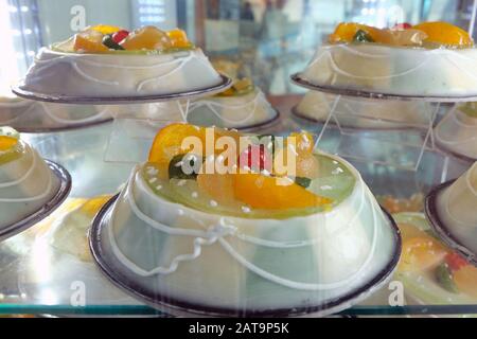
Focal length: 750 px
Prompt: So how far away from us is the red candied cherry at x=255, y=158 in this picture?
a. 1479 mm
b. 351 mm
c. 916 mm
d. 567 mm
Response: d

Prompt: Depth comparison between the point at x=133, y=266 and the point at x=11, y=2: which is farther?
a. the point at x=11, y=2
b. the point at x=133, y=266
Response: a

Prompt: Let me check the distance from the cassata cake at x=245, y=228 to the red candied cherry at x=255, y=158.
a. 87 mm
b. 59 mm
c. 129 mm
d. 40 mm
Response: b

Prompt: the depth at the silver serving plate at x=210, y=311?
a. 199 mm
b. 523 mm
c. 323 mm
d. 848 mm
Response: b

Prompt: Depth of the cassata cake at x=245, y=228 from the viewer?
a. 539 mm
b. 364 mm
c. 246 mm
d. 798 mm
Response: a

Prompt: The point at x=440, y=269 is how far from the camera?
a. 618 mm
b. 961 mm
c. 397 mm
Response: a

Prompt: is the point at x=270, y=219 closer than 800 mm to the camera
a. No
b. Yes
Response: b

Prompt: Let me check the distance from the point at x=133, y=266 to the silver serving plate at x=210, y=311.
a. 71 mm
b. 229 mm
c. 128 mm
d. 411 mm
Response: a

